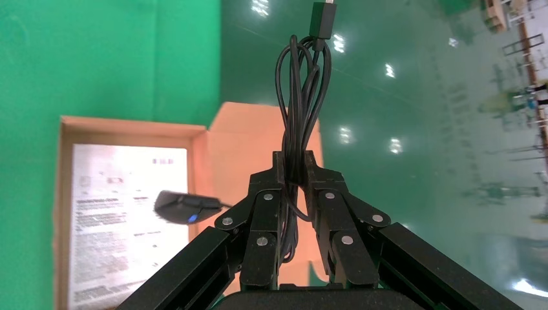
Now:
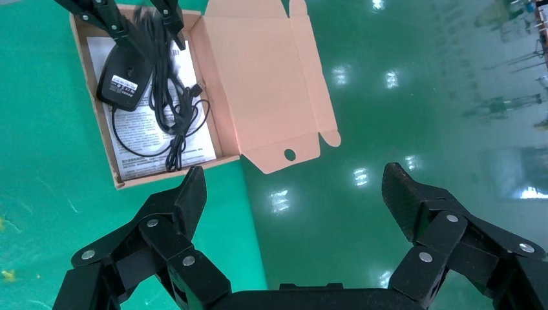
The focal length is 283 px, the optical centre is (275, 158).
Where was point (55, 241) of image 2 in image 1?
out of view
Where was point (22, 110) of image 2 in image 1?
out of view
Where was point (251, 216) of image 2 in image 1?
out of view
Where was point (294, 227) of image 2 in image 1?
out of view
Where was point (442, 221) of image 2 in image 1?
on the gripper
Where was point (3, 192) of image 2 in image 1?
out of view
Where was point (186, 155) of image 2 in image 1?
hidden
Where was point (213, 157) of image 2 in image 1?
hidden
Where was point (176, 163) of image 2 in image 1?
hidden
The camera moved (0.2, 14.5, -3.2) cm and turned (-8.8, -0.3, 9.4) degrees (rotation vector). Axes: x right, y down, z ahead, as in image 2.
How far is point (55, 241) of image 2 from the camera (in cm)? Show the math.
In image 1: out of view, so can't triangulate
Depth by eye: about 34.1 cm
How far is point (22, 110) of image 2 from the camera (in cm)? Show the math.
In image 1: out of view, so can't triangulate
Depth by eye: about 34.0 cm
